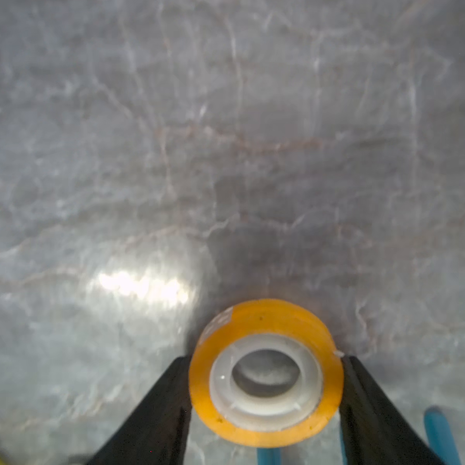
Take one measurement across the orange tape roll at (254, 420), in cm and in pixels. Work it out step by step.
Physical size ~ 5.1 cm
Edges: (189, 373), (343, 373)
Apparent size = 343 - 189 = 154 px
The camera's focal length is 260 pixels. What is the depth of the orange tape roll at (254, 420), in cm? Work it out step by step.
Distance = focal length * physical size / apparent size = 260 * 5.1 / 154 = 8.6 cm
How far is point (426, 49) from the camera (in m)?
0.071
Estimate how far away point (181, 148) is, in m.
0.078
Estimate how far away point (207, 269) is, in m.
0.088
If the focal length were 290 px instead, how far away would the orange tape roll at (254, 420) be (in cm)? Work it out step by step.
Distance = focal length * physical size / apparent size = 290 * 5.1 / 154 = 9.6 cm
